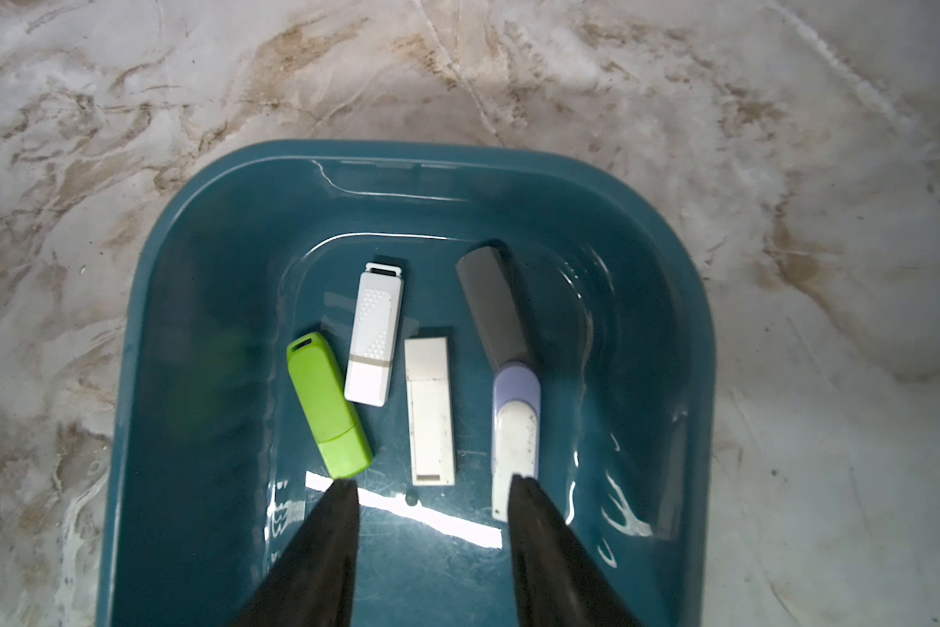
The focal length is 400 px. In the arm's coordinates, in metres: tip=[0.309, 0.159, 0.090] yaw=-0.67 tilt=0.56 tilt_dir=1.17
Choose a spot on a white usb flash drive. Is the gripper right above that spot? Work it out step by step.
White usb flash drive: pixel (379, 286)
Going straight down, the gripper lands at: (466, 416)
Error right in the picture ≈ -0.036 m
Error up in the picture ≈ 0.050 m
Picture right, in the arm's axes = (cos(yaw), sin(yaw)) = (cos(-0.67), sin(-0.67)) = (0.784, -0.621)
Picture up, in the arm's axes = (-sin(yaw), cos(yaw)) = (0.621, 0.784)
Move = error right · picture right + error up · picture up = -0.036 · (0.784, -0.621) + 0.050 · (0.621, 0.784) = (0.003, 0.062) m
Target = tip + move = (0.309, 0.159) + (0.003, 0.062) = (0.312, 0.221) m
Distance to move = √(0.003² + 0.062²) = 0.062 m
Lined up (within 0.02 m)? 0.062 ≥ 0.02, so no
